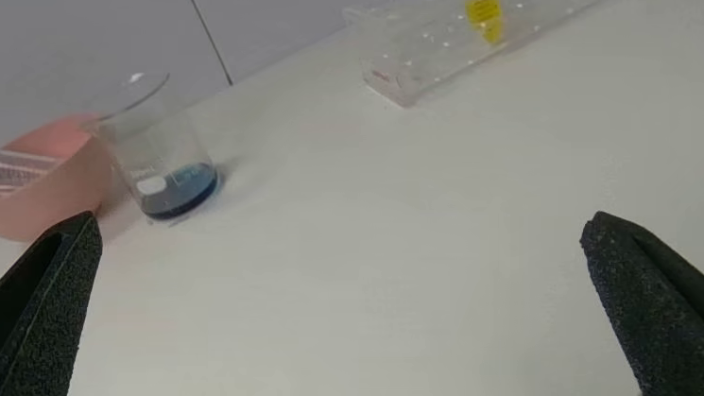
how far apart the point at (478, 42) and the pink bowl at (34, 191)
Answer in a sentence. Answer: The direct distance between the point at (478, 42) and the pink bowl at (34, 191) works out to 39.4 centimetres.
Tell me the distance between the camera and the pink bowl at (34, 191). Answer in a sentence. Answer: The pink bowl at (34, 191) lies at roughly 48.5 centimetres from the camera.
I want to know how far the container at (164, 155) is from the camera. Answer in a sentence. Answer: The distance between the lens and the container at (164, 155) is 48.2 centimetres.
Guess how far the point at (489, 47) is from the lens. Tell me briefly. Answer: The point at (489, 47) is at a depth of 54.5 centimetres.
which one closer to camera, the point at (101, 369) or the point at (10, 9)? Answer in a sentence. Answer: Looking at the point at (101, 369) and the point at (10, 9), the camera sits closer to the point at (101, 369).
